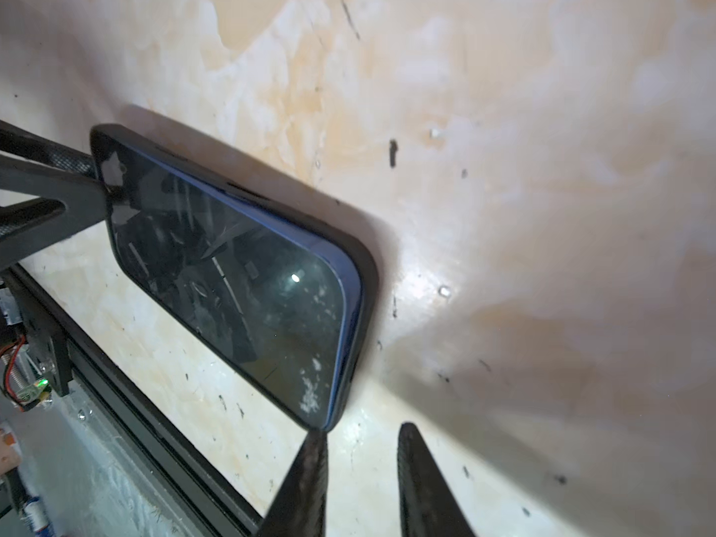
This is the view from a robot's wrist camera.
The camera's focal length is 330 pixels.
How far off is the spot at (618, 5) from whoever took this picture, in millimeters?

59 millimeters

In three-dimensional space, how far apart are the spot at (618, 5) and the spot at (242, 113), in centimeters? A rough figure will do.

11 centimeters

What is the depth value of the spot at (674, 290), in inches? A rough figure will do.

3 inches

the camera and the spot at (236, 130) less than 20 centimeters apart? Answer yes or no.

Yes

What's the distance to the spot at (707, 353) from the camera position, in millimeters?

66 millimeters

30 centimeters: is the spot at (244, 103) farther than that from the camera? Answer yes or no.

No

